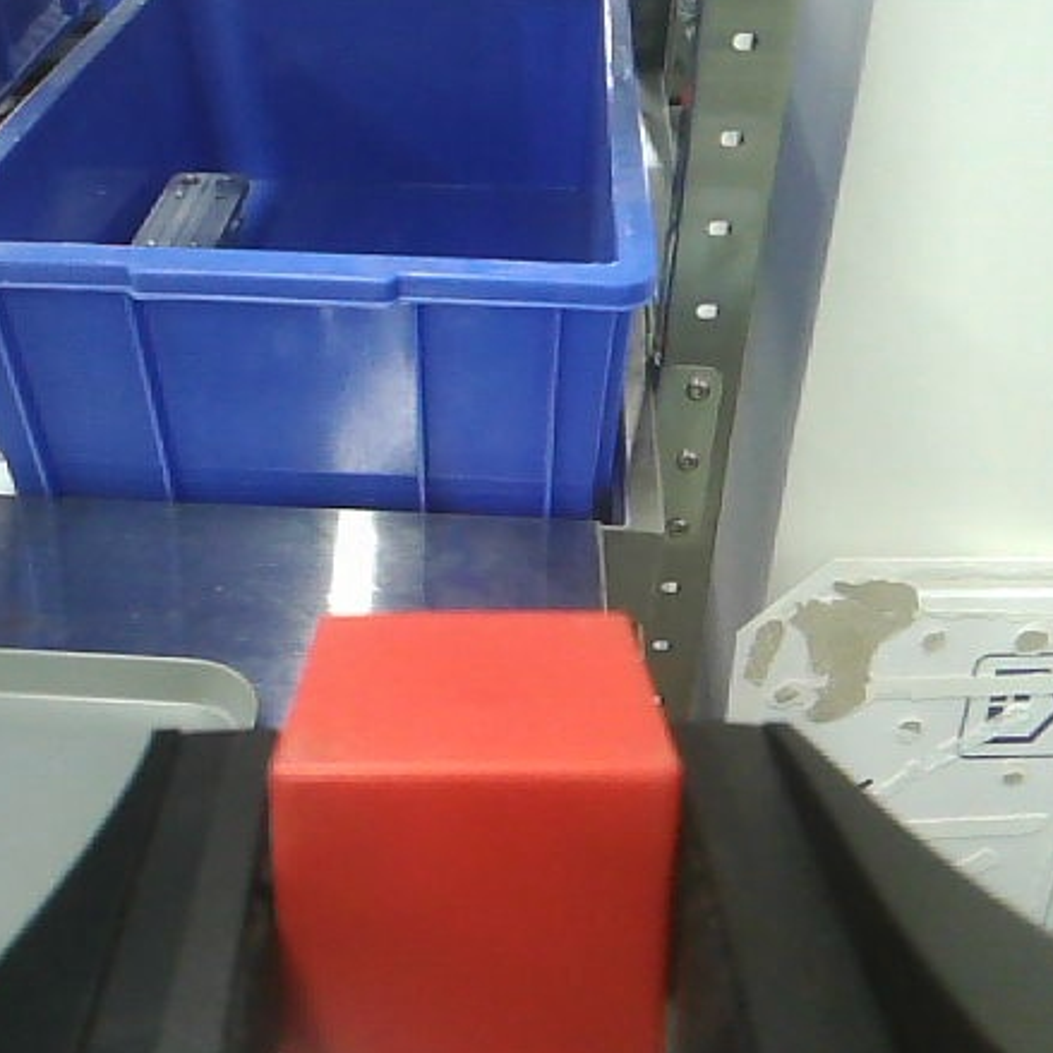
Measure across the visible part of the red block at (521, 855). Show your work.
Physical span: about 3.3 cm
Endpoints: (272, 855), (675, 855)
Apparent span = 675 - 272 = 403 px
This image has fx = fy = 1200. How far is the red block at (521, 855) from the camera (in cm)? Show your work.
Depth = focal length * physical span / apparent span = 1200 * 3.3 / 403 = 9.8 cm
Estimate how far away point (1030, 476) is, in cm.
81.6
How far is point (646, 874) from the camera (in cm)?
9.9
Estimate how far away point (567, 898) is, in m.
0.10
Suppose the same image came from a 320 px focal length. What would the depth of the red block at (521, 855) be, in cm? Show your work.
Depth = focal length * physical span / apparent span = 320 * 3.3 / 403 = 2.6 cm
